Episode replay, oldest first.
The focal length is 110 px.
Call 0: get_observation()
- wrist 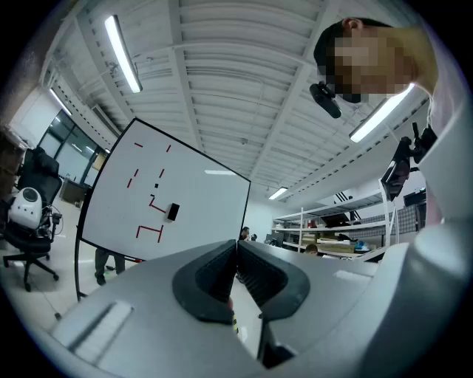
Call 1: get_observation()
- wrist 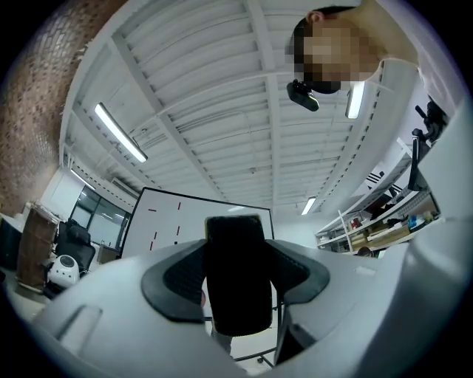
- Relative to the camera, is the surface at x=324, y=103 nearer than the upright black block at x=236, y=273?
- No.
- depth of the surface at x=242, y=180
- 2.77 meters.
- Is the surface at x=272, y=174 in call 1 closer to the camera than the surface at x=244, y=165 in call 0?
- Yes.
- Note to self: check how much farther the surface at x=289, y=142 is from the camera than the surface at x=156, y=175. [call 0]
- 1.38 meters.
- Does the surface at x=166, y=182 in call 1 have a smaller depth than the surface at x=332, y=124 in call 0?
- No.
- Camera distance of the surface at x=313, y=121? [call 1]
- 1.42 meters.
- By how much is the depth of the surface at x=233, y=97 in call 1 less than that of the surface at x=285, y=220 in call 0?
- 3.00 meters.
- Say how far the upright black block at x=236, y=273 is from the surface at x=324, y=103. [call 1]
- 2.14 meters.
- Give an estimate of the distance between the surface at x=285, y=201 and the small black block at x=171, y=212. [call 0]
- 5.07 meters.
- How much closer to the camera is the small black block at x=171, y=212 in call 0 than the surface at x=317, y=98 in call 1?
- 0.43 meters.
